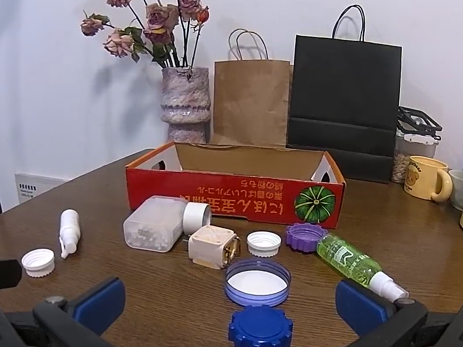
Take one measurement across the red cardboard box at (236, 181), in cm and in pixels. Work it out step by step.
True span ≈ 32.9 cm
Opposite edges: (125, 172), (343, 191)
Span in pixels = √((343 - 125)² + (191 - 172)²) = 219 px
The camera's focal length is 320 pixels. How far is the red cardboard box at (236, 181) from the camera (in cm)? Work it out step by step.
Depth = focal length · true span / span in pixels = 320 · 32.9 / 219 = 48.1 cm
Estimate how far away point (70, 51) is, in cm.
96.7
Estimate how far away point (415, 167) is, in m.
0.620
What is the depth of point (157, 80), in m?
0.919
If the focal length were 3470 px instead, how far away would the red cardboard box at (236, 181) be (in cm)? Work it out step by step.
Depth = focal length · true span / span in pixels = 3470 · 32.9 / 219 = 521.3 cm
